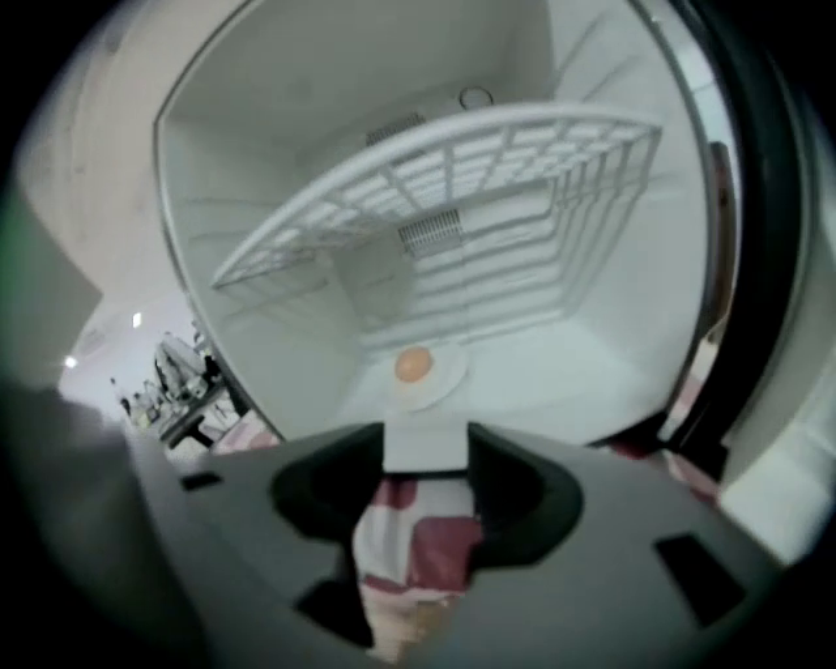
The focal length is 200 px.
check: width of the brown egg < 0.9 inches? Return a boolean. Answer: False
